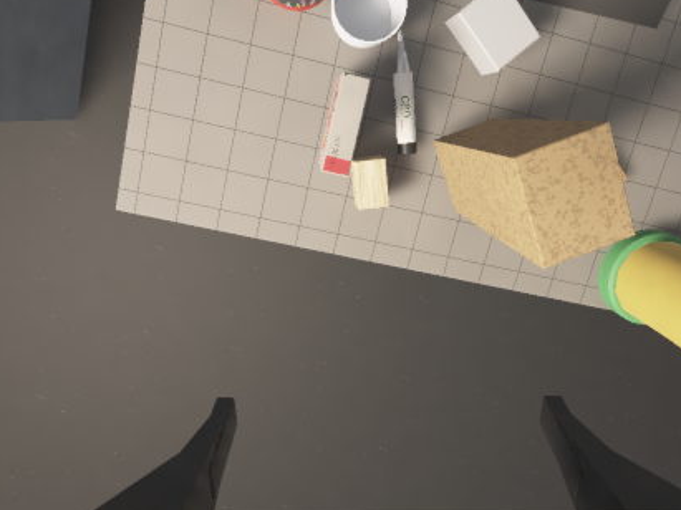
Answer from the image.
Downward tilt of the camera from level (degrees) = 74 deg
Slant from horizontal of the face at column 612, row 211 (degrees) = 0 deg
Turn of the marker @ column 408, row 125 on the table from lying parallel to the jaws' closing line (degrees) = 86 deg
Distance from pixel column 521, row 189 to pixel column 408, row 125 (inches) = 6.6 in
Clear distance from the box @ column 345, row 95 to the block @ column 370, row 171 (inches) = 0.3 in
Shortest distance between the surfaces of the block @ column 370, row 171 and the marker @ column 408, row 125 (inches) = 0.6 in
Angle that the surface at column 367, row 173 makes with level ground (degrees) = 0 deg
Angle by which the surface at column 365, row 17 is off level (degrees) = 0 deg
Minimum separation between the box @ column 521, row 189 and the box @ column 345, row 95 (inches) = 3.0 in
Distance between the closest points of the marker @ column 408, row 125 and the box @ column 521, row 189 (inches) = 0.7 in
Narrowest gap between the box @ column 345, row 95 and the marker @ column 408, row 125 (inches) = 1.1 in
